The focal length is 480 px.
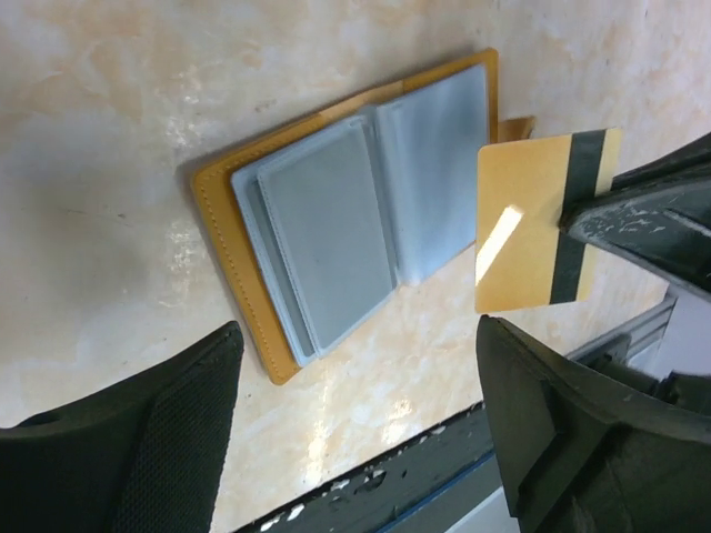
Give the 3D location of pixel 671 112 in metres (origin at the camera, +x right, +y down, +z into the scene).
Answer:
(0.309, -0.150, 0.457)

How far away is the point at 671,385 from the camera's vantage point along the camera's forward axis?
1.551 ft

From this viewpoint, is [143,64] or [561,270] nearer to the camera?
[143,64]

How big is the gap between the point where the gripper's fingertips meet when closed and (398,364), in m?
0.142

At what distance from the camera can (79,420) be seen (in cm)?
7.3

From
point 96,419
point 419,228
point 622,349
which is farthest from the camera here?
point 622,349

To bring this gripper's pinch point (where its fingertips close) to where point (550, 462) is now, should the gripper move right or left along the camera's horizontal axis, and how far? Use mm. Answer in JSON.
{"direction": "right", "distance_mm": 35}

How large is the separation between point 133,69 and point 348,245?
103 mm

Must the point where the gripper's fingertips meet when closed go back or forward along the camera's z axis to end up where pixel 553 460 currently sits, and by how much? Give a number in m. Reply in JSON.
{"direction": "back", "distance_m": 0.057}

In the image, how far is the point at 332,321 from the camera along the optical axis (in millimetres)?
215

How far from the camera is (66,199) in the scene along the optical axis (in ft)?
0.461

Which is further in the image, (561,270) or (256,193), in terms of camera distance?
(561,270)

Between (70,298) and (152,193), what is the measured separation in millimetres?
41

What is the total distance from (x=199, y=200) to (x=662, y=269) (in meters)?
0.185

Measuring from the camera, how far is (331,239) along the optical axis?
19.9 cm

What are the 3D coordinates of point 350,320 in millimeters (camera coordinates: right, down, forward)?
(-2, 25, 223)

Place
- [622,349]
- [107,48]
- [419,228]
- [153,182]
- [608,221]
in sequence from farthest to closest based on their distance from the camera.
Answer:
[622,349], [419,228], [608,221], [153,182], [107,48]

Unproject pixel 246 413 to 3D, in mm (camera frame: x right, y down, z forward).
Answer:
(-49, 66, 216)

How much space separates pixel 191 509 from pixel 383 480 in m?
0.236

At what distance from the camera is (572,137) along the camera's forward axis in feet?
0.571

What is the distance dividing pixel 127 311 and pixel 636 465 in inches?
6.03

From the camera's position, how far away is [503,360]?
12.4 centimetres

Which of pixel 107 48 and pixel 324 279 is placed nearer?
pixel 107 48

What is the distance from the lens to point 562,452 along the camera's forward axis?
3.46 inches

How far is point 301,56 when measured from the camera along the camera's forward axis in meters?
0.175

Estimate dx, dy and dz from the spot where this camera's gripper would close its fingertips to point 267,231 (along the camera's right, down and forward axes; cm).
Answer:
(-3.6, -3.2, 2.8)

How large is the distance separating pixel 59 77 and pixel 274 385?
14.7 centimetres
